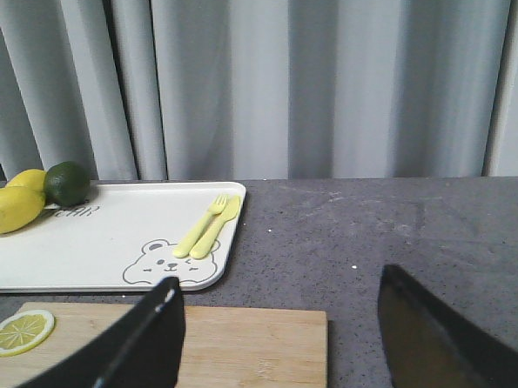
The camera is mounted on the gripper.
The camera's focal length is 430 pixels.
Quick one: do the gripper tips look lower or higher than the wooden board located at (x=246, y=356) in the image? higher
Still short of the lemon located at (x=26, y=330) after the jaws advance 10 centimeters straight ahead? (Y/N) Y
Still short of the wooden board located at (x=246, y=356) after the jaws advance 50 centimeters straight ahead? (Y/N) N
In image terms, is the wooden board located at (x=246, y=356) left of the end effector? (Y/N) Y
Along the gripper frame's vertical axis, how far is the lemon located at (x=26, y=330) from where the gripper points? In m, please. down 0.209
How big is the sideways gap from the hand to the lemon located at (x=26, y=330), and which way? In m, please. left 0.248
